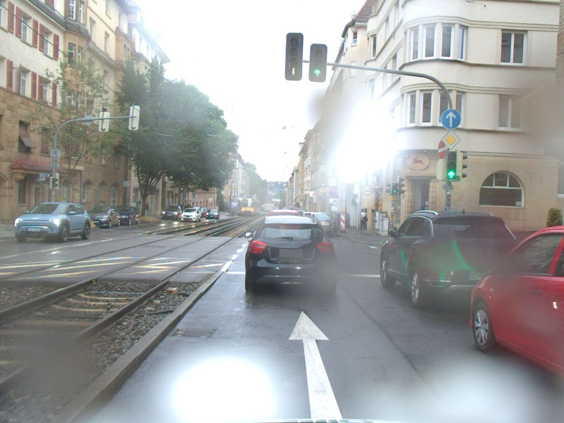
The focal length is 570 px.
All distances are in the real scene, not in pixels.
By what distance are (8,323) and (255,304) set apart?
3861 mm

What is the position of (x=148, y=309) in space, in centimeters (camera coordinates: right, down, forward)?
(-215, 151, 925)

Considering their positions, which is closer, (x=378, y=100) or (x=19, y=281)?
(x=19, y=281)

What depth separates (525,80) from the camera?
29.0 metres

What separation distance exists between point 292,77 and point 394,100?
767 inches

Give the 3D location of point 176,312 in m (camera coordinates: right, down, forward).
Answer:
(-1.57, 1.44, 8.51)

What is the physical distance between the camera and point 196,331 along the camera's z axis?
24.8ft

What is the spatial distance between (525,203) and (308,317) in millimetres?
24300

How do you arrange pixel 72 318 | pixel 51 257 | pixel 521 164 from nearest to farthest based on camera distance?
pixel 72 318 < pixel 51 257 < pixel 521 164

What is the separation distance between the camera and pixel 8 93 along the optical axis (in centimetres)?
3389

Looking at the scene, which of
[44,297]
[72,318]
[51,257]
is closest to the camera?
[72,318]

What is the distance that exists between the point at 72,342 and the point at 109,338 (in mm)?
803

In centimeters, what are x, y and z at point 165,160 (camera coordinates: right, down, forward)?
(-1021, -431, 5032)

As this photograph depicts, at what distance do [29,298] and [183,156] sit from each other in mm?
41411

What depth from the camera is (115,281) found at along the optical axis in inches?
462

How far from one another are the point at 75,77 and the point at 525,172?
88.7ft

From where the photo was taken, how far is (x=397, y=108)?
3403 centimetres

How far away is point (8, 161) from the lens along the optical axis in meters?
34.2

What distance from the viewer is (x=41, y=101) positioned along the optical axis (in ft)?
125

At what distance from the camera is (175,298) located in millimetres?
10218

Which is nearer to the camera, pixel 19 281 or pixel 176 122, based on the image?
pixel 19 281

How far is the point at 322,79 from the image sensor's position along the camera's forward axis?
54.8ft

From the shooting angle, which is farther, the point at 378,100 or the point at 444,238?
the point at 378,100
